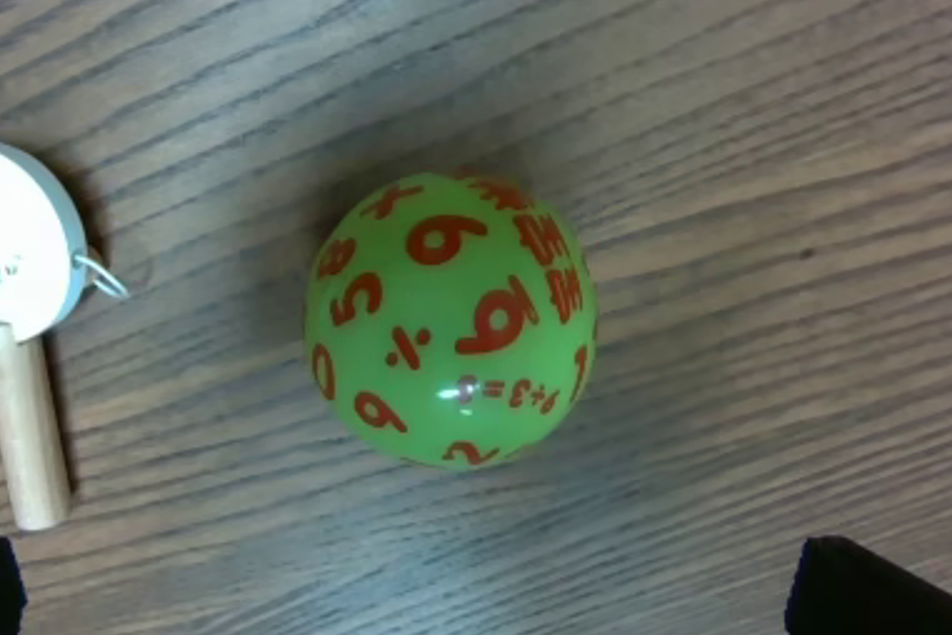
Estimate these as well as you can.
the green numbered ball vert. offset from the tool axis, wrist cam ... 0.5 cm up
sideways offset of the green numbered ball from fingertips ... 1.1 cm to the right
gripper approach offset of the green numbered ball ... 6.5 cm
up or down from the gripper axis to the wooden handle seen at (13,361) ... down
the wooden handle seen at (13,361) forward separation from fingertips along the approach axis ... 10.7 cm
